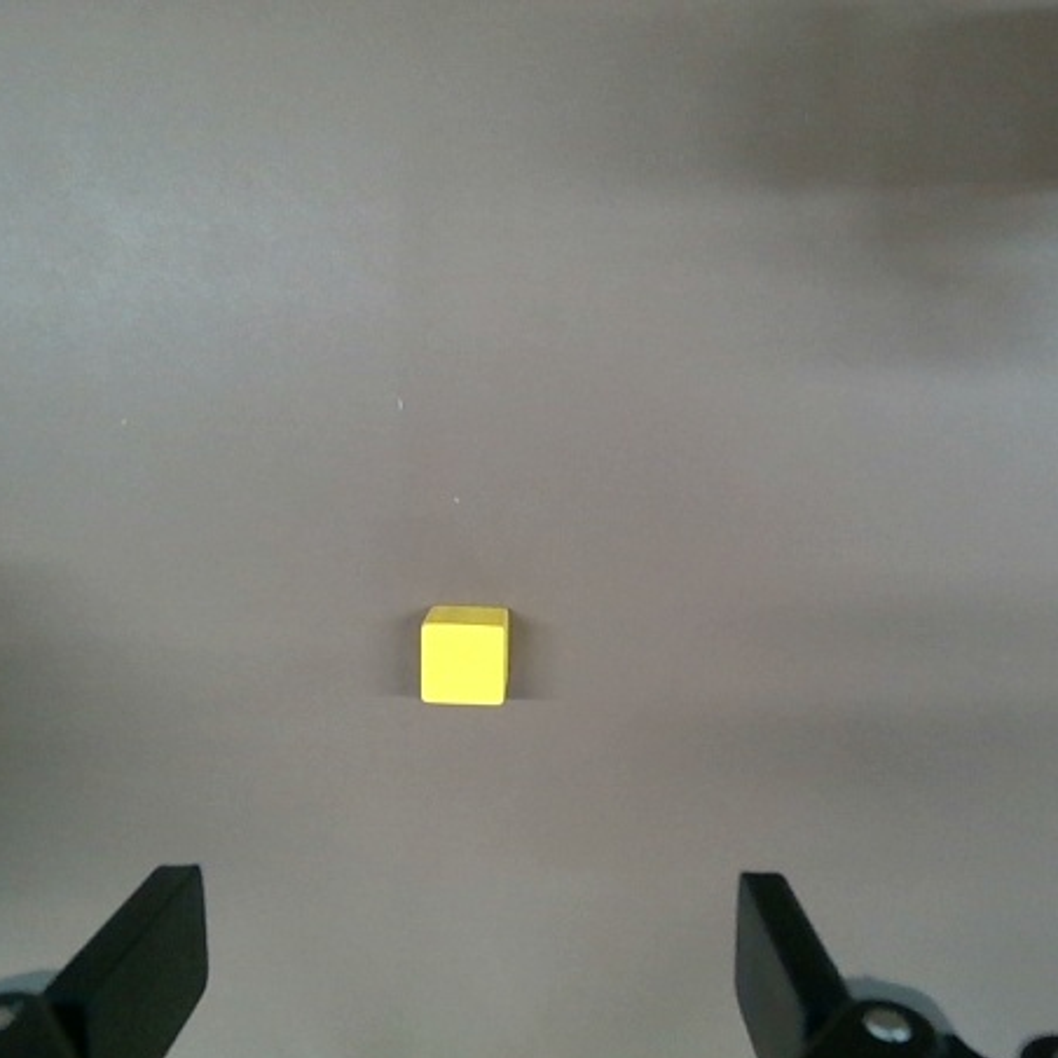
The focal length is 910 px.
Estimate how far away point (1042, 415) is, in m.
0.55
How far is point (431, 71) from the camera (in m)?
0.52
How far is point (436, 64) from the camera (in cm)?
52.1
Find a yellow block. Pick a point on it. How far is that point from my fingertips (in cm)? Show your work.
Where the fingertips would meet: at (479, 895), depth ≈ 16.4 cm
Yellow block: at (464, 637), depth ≈ 53.5 cm
Ahead = object depth − fingertip depth = 53.5 − 16.4 = 37.1 cm
Right of the fingertips ≈ -3.3 cm
Down from the fingertips ≈ -1.7 cm
Total distance = √(ahead² + right² + down²) = √(37.1² + (-3.3)² + (-1.7)²) = 37.3 cm
